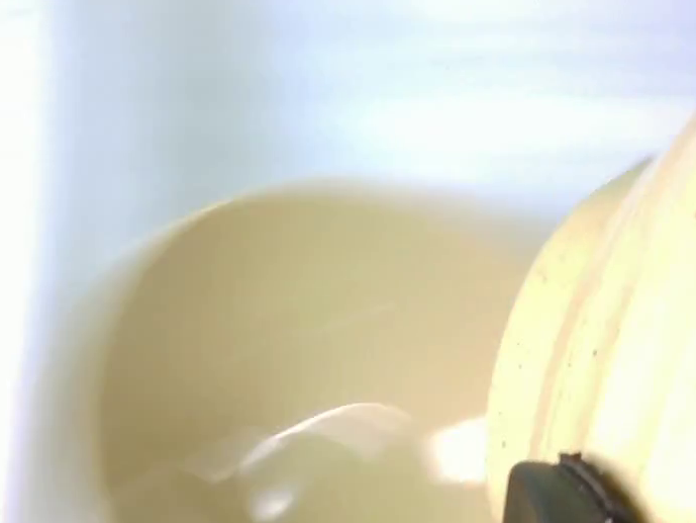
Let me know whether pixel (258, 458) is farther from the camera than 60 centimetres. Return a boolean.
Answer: False
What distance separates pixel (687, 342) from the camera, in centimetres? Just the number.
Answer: 9.5
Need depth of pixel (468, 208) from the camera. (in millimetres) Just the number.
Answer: 497
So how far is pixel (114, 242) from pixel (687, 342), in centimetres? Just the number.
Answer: 41.4
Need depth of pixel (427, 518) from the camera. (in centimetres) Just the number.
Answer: 36.7
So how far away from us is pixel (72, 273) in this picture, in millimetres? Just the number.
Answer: 470
